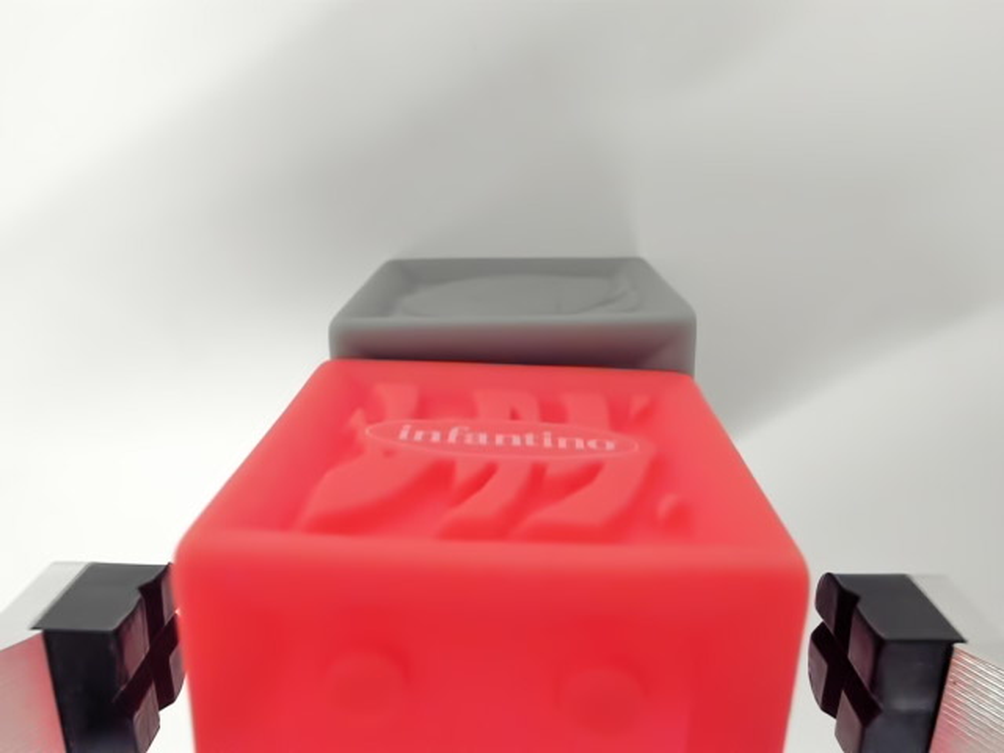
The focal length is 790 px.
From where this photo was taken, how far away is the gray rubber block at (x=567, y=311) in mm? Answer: The scene depth at the gray rubber block at (x=567, y=311) is 125 mm.
